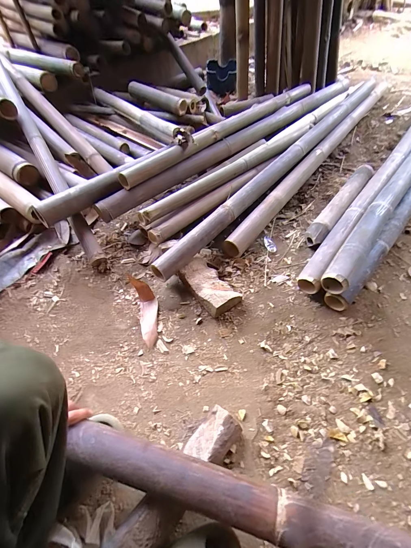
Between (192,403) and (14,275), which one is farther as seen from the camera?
(14,275)

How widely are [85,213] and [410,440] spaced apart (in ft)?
3.63

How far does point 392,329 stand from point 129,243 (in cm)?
81.7

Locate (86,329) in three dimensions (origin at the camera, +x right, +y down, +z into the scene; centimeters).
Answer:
(-33.1, 15.4, 70.1)

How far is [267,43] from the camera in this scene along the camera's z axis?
1.44 metres

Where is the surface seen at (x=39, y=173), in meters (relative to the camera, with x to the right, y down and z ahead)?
(-0.600, -0.362, 0.910)

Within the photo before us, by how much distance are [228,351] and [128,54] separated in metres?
1.40

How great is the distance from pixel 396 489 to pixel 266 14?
201.7cm

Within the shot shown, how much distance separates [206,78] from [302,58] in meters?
0.60

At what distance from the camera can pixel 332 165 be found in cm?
113.1

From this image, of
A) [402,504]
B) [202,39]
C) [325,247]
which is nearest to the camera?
[402,504]

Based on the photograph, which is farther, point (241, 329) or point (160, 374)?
point (241, 329)

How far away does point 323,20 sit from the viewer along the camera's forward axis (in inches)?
54.98

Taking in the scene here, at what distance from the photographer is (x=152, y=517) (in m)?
0.42

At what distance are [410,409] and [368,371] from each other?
101mm

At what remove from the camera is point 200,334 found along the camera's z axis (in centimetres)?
67.5

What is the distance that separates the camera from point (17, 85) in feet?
3.51

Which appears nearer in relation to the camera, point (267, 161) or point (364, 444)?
point (364, 444)

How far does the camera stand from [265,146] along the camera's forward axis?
3.472 feet

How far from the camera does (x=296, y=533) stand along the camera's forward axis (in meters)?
0.37

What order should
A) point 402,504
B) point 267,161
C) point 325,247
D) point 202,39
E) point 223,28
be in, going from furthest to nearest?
point 202,39 → point 223,28 → point 267,161 → point 325,247 → point 402,504

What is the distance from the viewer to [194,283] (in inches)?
28.38

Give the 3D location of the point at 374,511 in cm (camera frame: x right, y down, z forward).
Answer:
(30.9, 43.5, 46.0)
